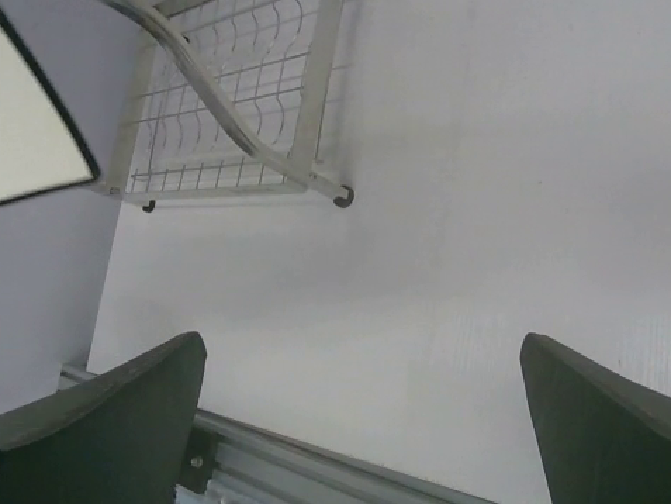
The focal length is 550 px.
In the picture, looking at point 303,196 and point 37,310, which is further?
point 37,310

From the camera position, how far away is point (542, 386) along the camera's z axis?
5.02 inches

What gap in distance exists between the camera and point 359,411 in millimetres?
512

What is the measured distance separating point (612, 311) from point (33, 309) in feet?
2.69

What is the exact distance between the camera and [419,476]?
0.46m

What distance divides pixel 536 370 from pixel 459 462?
34.0 cm

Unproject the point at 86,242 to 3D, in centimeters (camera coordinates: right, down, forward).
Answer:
(-40.5, -1.4, 91.4)

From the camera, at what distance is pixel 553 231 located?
43.0 cm

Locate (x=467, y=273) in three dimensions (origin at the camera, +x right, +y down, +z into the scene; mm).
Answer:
(115, 19, 472)

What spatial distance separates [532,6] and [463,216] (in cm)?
19.8

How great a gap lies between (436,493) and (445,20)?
0.45 m

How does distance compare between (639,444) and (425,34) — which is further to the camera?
(425,34)

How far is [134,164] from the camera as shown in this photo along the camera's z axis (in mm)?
842

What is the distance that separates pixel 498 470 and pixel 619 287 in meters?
0.17

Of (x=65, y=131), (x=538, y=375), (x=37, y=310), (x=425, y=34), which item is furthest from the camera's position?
(x=37, y=310)

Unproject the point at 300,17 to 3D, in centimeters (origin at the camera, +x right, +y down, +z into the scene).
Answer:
(-4.3, -29.2, 70.0)

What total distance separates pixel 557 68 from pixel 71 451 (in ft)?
1.57

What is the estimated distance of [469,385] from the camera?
0.45 m

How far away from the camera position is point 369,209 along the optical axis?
1.839 feet

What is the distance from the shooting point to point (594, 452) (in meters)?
0.10

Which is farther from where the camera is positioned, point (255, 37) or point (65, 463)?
point (255, 37)

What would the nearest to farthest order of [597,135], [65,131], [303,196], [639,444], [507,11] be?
1. [639,444]
2. [65,131]
3. [597,135]
4. [507,11]
5. [303,196]

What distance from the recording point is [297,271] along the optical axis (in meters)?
0.61
